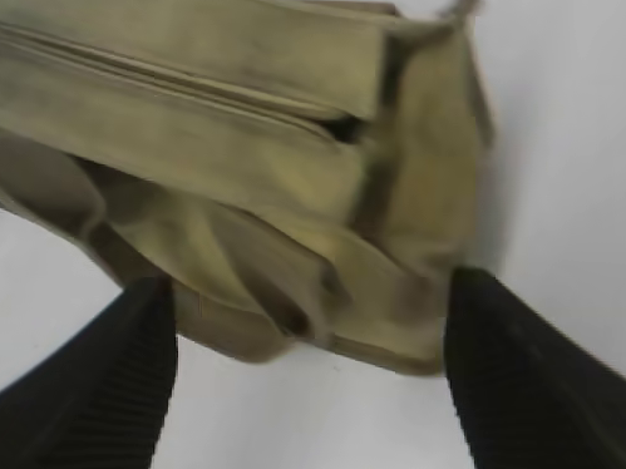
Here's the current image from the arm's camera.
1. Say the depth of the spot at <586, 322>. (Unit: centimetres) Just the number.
31.9
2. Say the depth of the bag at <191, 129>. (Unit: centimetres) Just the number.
24.3
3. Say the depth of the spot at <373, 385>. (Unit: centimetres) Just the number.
34.6
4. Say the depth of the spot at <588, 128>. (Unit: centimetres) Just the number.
34.3
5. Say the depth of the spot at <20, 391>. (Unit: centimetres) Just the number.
8.1
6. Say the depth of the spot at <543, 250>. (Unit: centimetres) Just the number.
33.4
